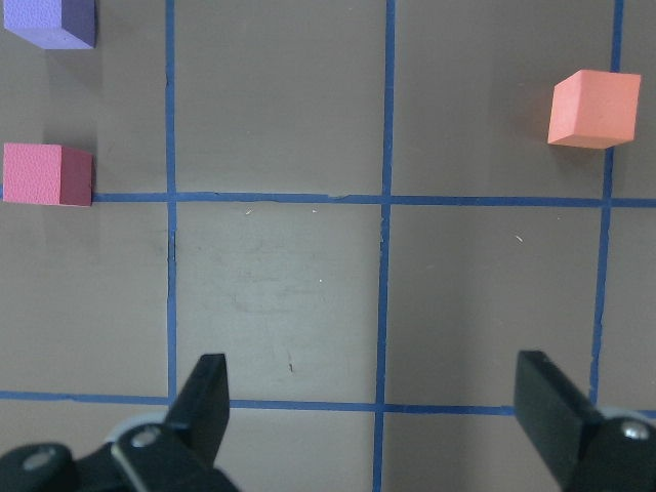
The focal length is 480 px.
offset from gripper axis to the reddish-pink block at (44, 174):
31 cm to the left, 4 cm up
lateral correction for the orange block at (596, 103):
right
TCP to the orange block at (596, 103) along tool axis:
33 cm
